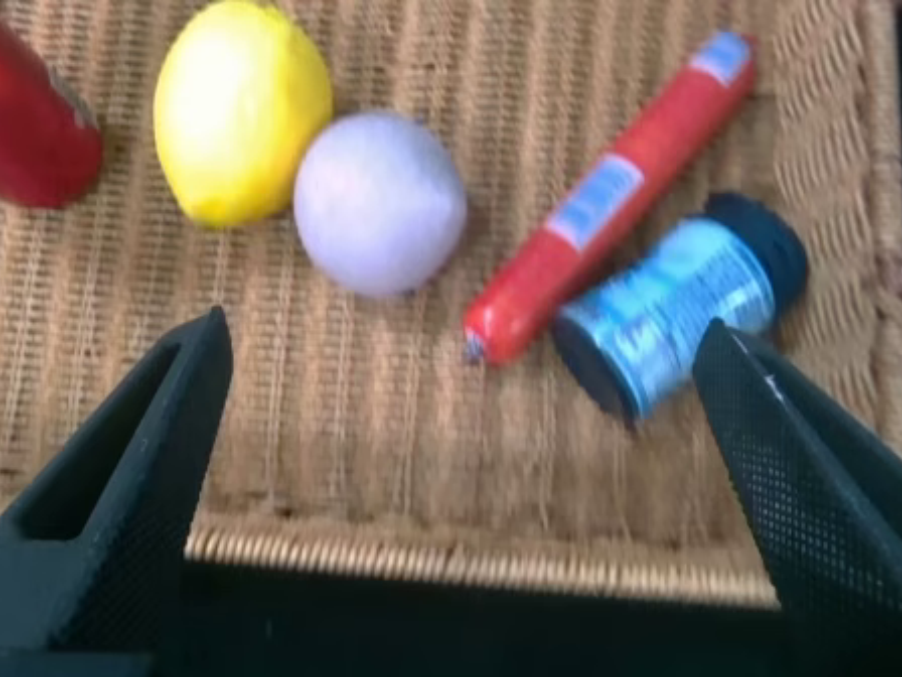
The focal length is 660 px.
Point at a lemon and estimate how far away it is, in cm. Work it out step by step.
Pixel: (242, 91)
Edges: (159, 78), (305, 149)
Span in the image = √((305 - 159)² + (149 - 78)²) = 162 px
Real span ≈ 5.7 cm
Distance = focal length · real span / span in the image = 660 · 5.7 / 162 = 23.2 cm
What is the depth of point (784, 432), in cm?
9.5
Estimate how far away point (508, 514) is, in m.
0.26
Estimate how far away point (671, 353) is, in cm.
22.1
